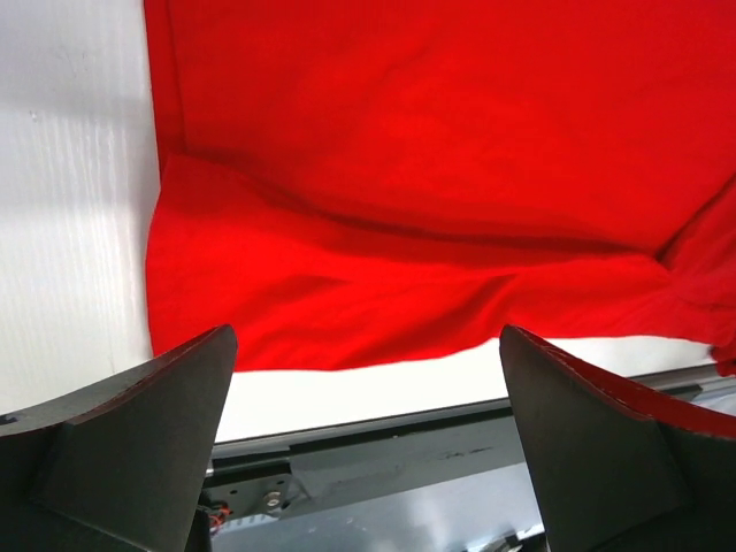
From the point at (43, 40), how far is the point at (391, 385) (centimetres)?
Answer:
30
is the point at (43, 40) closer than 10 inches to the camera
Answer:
Yes.
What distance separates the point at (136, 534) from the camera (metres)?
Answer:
0.09
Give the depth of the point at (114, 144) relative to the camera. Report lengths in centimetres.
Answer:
18
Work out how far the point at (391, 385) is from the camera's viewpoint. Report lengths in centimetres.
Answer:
37
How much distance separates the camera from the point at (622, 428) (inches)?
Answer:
3
